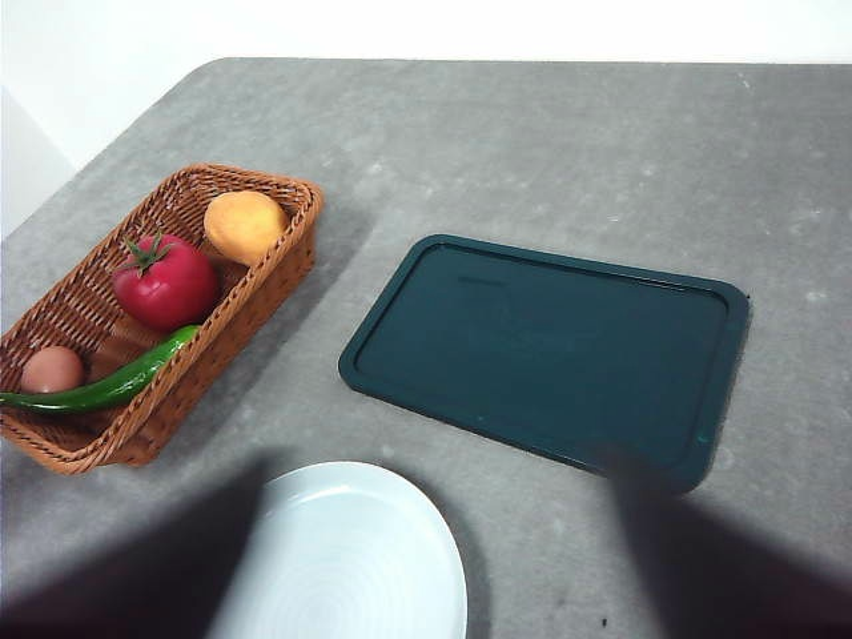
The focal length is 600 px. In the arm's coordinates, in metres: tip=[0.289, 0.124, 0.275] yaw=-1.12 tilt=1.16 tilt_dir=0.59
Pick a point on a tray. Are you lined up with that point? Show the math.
Tray: at (563, 358)
Going straight down, the gripper lands: below the image
Gap right in the image ≈ 0.022 m
Gap up in the image ≈ 0.210 m
Image right, in the arm's axes = (cos(yaw), sin(yaw)) = (cos(-1.12), sin(-1.12)) = (0.436, -0.900)
Image up, in the arm's axes = (-sin(yaw), cos(yaw)) = (0.900, 0.436)
Move = gap right * image right + gap up * image up = 0.022 * (0.436, -0.900) + 0.210 * (0.900, 0.436) = (0.199, 0.072) m
Goal = tip + move = (0.289, 0.124) + (0.199, 0.072) = (0.488, 0.196) m
Distance to move = sqrt(0.199^2 + 0.072^2) = 0.212 m
Lined up (within 0.02 m)? 0.212 >= 0.02, so no
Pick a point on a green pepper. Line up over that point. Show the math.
Green pepper: at (116, 389)
Going straight down, the gripper lands: below the image
Gap right in the image ≈ -0.315 m
Gap up in the image ≈ 0.218 m
Image right, in the arm's axes = (cos(yaw), sin(yaw)) = (cos(-1.12), sin(-1.12)) = (0.436, -0.900)
Image up, in the arm's axes = (-sin(yaw), cos(yaw)) = (0.900, 0.436)
Move = gap right * image right + gap up * image up = -0.315 * (0.436, -0.900) + 0.218 * (0.900, 0.436) = (0.059, 0.379) m
Goal = tip + move = (0.289, 0.124) + (0.059, 0.379) = (0.348, 0.503) m
Distance to move = sqrt(0.059^2 + 0.379^2) = 0.384 m
Lined up before the move (within 0.02 m)? 0.384 >= 0.02, so no
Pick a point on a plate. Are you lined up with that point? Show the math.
Plate: at (353, 558)
Going straight down, the gripper lands: below the image
Gap right in the image ≈ -0.124 m
Gap up in the image ≈ 0.086 m
Image right, in the arm's axes = (cos(yaw), sin(yaw)) = (cos(-1.12), sin(-1.12)) = (0.436, -0.900)
Image up, in the arm's axes = (-sin(yaw), cos(yaw)) = (0.900, 0.436)
Move = gap right * image right + gap up * image up = -0.124 * (0.436, -0.900) + 0.086 * (0.900, 0.436) = (0.023, 0.149) m
Goal = tip + move = (0.289, 0.124) + (0.023, 0.149) = (0.312, 0.273) m
Distance to move = sqrt(0.023^2 + 0.149^2) = 0.151 m
Lined up (within 0.02 m)? 0.151 >= 0.02, so no
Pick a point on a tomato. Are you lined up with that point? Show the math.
Tomato: at (167, 285)
Going straight down, the gripper lands: below the image
Gap right in the image ≈ -0.273 m
Gap up in the image ≈ 0.289 m
Image right, in the arm's axes = (cos(yaw), sin(yaw)) = (cos(-1.12), sin(-1.12)) = (0.436, -0.900)
Image up, in the arm's axes = (-sin(yaw), cos(yaw)) = (0.900, 0.436)
Move = gap right * image right + gap up * image up = -0.273 * (0.436, -0.900) + 0.289 * (0.900, 0.436) = (0.141, 0.372) m
Goal = tip + move = (0.289, 0.124) + (0.141, 0.372) = (0.430, 0.496) m
Distance to move = sqrt(0.141^2 + 0.372^2) = 0.398 m
Lined up (within 0.02 m)? 0.398 >= 0.02, so no
